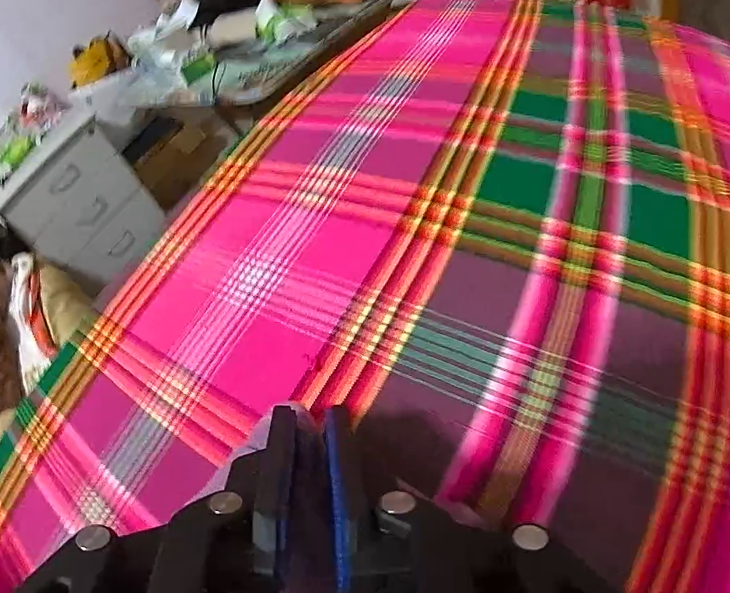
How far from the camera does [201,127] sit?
1.50 m

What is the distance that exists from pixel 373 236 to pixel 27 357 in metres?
0.81

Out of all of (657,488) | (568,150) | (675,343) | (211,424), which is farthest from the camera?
(568,150)

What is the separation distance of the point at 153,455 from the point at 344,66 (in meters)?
0.32

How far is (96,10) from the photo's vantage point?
3.677ft

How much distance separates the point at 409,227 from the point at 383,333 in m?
0.06

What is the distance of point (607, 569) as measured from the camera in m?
0.10

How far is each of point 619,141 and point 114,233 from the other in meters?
1.28

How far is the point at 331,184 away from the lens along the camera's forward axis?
238mm

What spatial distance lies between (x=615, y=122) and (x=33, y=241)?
126.0 centimetres

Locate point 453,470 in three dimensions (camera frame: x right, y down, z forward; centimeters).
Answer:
(3.1, 5.9, 13.7)

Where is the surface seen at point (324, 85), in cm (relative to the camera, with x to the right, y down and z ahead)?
(-2.9, -16.9, 31.6)

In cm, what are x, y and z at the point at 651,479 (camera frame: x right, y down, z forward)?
(10.1, 6.1, 11.5)

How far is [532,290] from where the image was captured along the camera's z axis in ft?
0.56

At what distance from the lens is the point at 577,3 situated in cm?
34.1

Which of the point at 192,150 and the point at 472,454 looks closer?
the point at 472,454

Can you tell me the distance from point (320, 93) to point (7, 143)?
1239 millimetres

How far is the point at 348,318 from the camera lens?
0.18 metres

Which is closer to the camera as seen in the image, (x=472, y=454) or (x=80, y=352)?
(x=472, y=454)

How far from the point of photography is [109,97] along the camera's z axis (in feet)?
3.51

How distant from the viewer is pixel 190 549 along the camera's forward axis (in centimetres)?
5.9

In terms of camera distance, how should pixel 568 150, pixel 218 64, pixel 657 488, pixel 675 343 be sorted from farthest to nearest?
pixel 218 64
pixel 568 150
pixel 675 343
pixel 657 488
